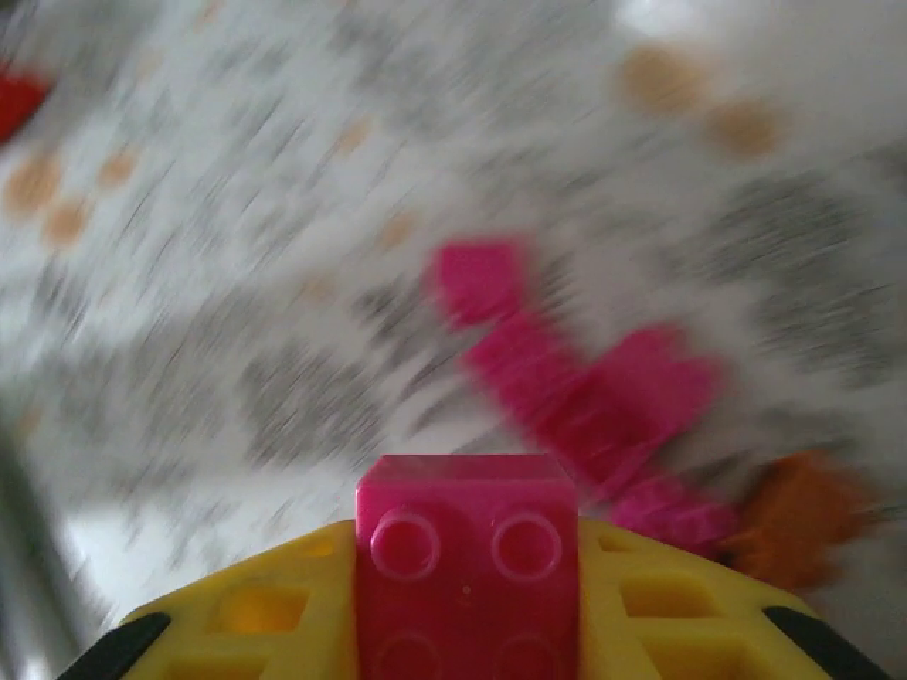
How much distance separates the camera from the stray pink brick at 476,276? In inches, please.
Maybe 7.5 in.
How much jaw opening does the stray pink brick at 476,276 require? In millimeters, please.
Around 33 mm across.
